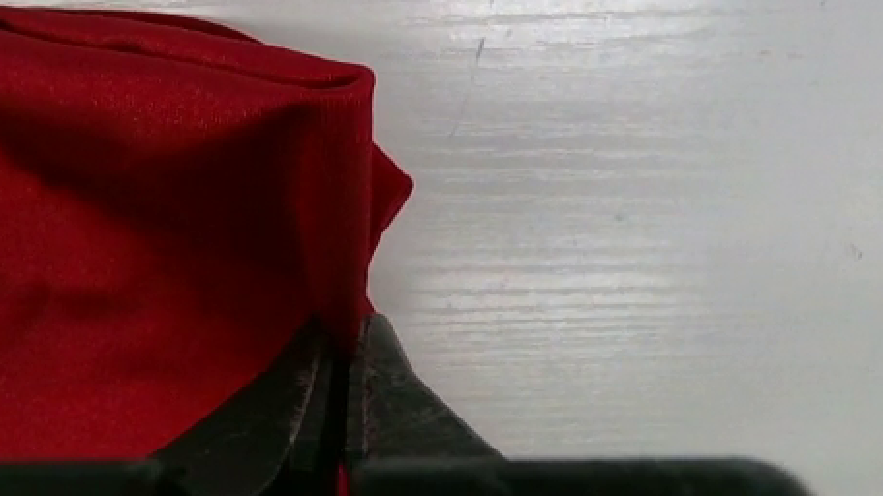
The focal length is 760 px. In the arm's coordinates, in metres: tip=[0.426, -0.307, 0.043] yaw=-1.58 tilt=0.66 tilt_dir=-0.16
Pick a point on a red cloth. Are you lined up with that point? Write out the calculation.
Red cloth: pixel (45, 227)
Where the gripper would land if lowered vertically: (341, 289)
Offset right in the picture ≈ -0.061 m
Offset up in the picture ≈ 0.018 m
Picture right, in the arm's axes = (cos(yaw), sin(yaw)) = (cos(-1.58), sin(-1.58)) = (-0.009, -1.000)
Picture up, in the arm's axes = (-sin(yaw), cos(yaw)) = (1.000, -0.009)
Move = offset right · picture right + offset up · picture up = -0.061 · (-0.009, -1.000) + 0.018 · (1.000, -0.009) = (0.019, 0.061) m
New position = tip + move = (0.426, -0.307) + (0.019, 0.061) = (0.445, -0.246) m
Length of the move = √(0.019² + 0.061²) = 0.064 m
Lined up (within 0.02 m)? 0.064 ≥ 0.02, so no
